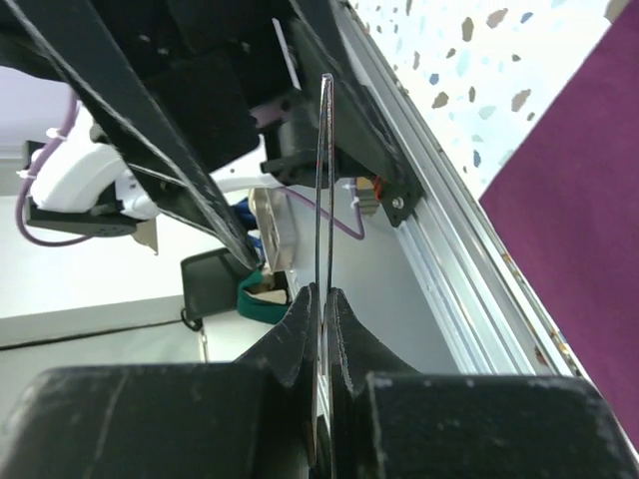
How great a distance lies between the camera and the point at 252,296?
217.6 centimetres

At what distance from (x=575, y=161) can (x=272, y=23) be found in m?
0.219

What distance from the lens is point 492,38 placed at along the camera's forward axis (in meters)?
0.323

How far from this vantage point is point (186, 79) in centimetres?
16.2

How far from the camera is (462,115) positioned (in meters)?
0.366

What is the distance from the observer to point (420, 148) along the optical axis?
42.9 cm

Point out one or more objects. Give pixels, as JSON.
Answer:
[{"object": "forceps", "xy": [322, 180]}]

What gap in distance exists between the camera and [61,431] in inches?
1.20

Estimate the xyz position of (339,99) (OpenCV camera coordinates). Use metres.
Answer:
(0.005, -0.057, 0.153)

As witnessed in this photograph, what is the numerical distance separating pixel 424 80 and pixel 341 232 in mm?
296

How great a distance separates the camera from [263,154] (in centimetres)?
44.0

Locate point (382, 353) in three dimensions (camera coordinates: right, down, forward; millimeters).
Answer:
(12, 23, 83)

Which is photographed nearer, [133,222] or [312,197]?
[133,222]

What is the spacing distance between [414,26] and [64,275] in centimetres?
268.3

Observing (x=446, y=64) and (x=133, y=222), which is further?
(x=133, y=222)

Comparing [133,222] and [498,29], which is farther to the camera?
[133,222]

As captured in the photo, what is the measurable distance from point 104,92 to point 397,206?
1.212 ft

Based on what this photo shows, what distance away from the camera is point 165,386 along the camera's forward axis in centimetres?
3.3
